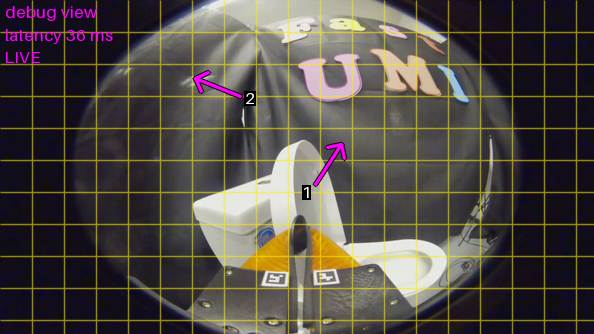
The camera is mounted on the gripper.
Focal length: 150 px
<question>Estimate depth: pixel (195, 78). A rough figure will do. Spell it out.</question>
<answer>Forty centimetres</answer>
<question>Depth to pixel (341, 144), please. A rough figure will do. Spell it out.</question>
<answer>Sixty-three centimetres</answer>
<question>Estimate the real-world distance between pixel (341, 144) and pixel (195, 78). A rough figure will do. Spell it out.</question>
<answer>Seventy-five centimetres</answer>
